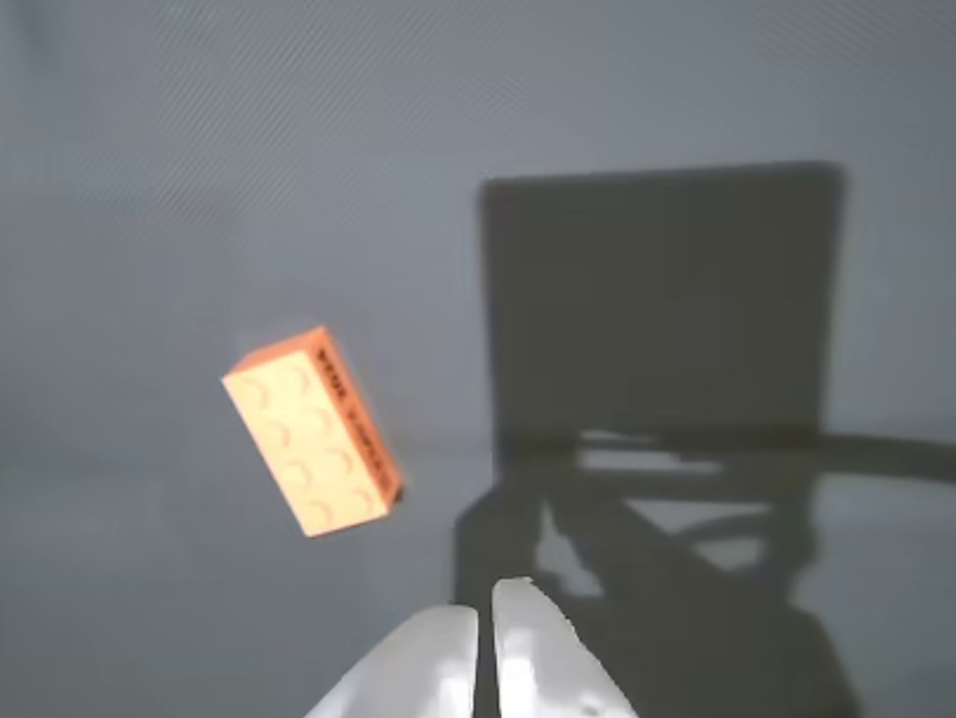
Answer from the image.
Sliding the camera sideways to centre the orange lego block at (300, 403), which way should it move, right or left? Answer: left
Would nudging the camera rightward bring the orange lego block at (300, 403) closer to the middle of the view? Answer: no
